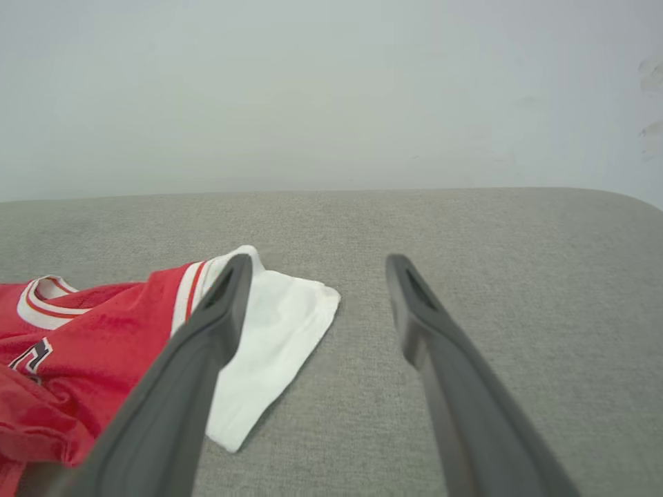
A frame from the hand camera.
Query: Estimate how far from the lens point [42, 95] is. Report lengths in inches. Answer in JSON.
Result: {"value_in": 21.4}
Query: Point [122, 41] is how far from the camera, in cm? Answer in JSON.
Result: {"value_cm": 49.2}
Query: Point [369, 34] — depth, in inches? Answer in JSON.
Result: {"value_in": 18.6}
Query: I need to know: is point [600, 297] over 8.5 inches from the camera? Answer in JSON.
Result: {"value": true}
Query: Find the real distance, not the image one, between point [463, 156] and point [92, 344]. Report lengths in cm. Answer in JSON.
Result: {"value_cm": 56.6}
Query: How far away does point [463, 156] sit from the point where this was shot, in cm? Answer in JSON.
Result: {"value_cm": 57.2}
